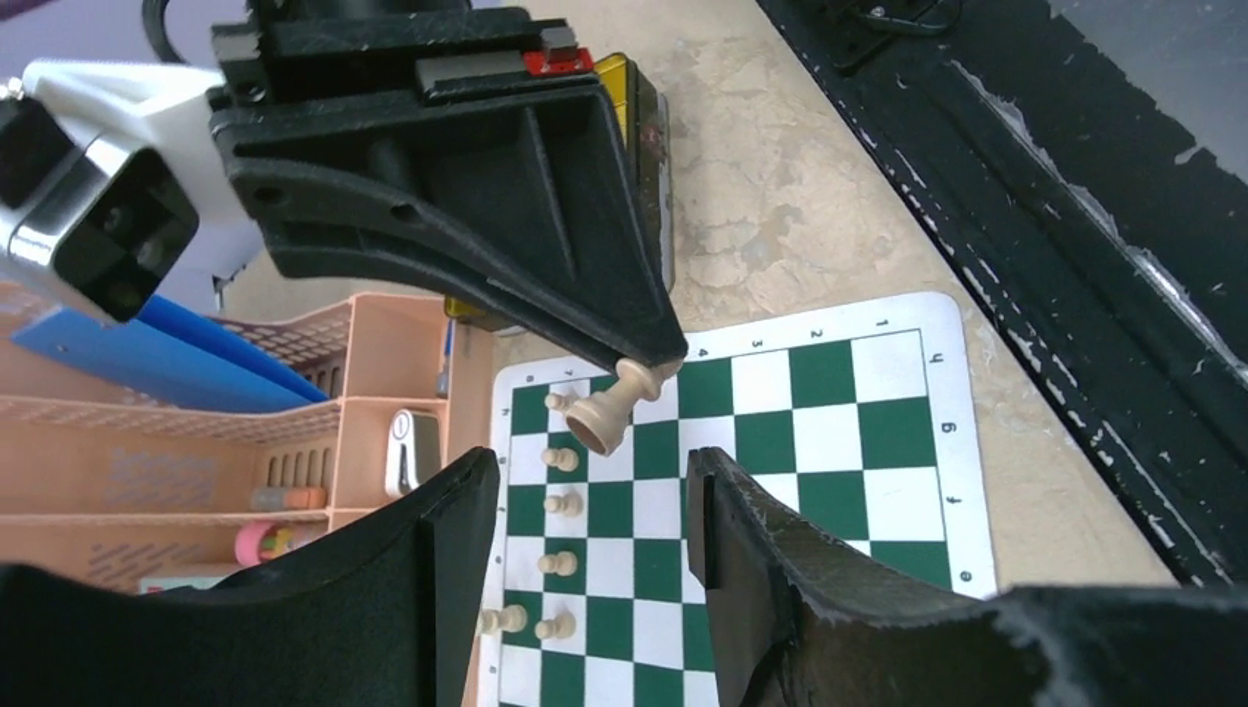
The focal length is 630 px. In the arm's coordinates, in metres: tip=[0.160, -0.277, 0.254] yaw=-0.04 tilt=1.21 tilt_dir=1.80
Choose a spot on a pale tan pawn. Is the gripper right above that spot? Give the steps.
Pale tan pawn: at (599, 411)
Where the gripper would land: (873, 512)
Gap right in the picture ~ -0.011 m
Gap up in the picture ~ 0.017 m
Picture right, in the arm's axes = (cos(yaw), sin(yaw)) = (cos(-0.04), sin(-0.04)) = (0.999, -0.040)
Picture up, in the arm's axes = (-sin(yaw), cos(yaw)) = (0.040, 0.999)
Move = gap right * picture right + gap up * picture up = -0.011 * (0.999, -0.040) + 0.017 * (0.040, 0.999) = (-0.010, 0.017) m
Goal = tip + move = (0.160, -0.277) + (-0.010, 0.017) = (0.150, -0.260) m
Distance to move = sqrt((-0.010)**2 + 0.017**2) = 0.01972 m
Lined up (within 0.02 m)? 0.01972 < 0.02, so yes
